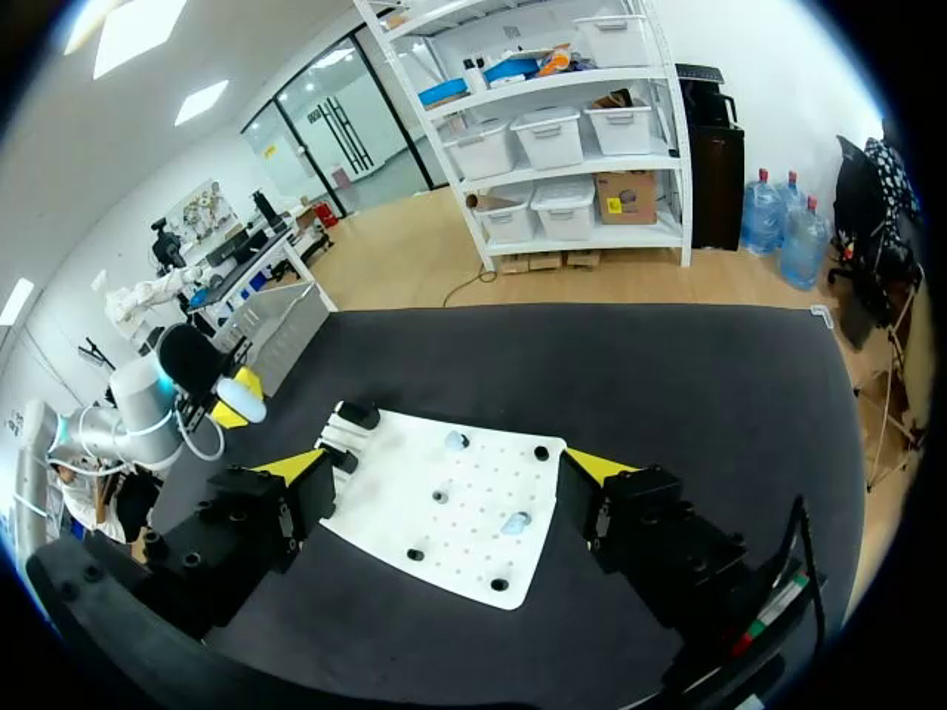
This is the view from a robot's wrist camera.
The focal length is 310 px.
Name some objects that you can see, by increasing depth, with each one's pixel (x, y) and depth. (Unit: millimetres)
white perforated board: [463, 511], 250 mm
white plastic storage bin: [619, 130], 973 mm
white metal shelf: [659, 157], 983 mm
white plastic storage bin: [549, 138], 1070 mm
blue tray: [456, 86], 1101 mm
white plastic storage bin: [481, 150], 1243 mm
white metal shelf: [666, 231], 1279 mm
cardboard box: [625, 197], 1289 mm
white plastic storage bin: [565, 209], 1345 mm
white plastic storage bin: [512, 224], 1572 mm
cardboard box: [576, 258], 1574 mm
cardboard box: [543, 259], 1676 mm
cardboard box: [518, 264], 1751 mm

